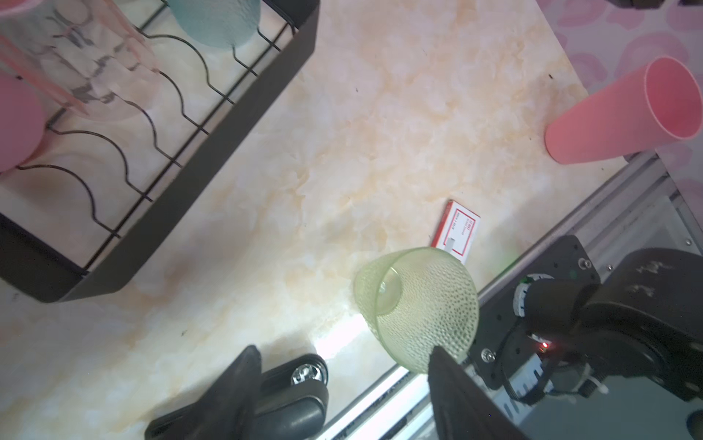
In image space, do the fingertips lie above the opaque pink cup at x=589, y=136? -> No
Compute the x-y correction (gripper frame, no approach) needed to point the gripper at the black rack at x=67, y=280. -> 7.6 inches left, 1.0 inches down
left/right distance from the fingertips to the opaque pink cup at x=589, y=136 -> 11.1 inches right
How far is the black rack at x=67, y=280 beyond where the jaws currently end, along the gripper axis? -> 2.9 inches
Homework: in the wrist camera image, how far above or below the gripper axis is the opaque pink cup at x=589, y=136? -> 1.6 inches up
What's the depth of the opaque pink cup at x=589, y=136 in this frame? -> 11.0 inches
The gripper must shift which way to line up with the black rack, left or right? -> Left
